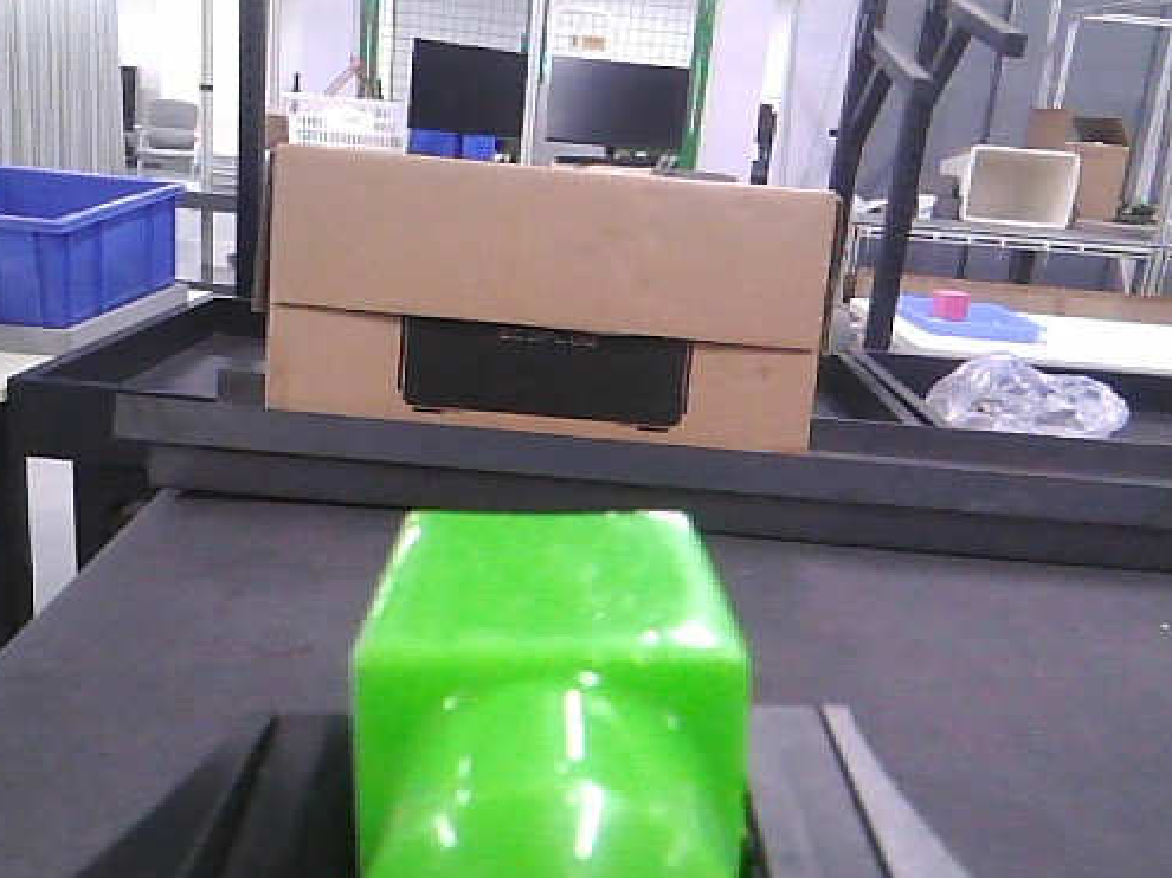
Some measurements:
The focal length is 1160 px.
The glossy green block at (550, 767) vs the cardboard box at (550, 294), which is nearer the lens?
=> glossy green block
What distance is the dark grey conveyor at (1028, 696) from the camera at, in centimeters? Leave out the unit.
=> 75.2
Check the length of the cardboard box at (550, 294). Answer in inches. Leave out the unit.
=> 17.5
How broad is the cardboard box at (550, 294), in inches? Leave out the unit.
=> 8.3
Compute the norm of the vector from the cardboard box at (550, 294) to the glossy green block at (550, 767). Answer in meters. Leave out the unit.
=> 0.868
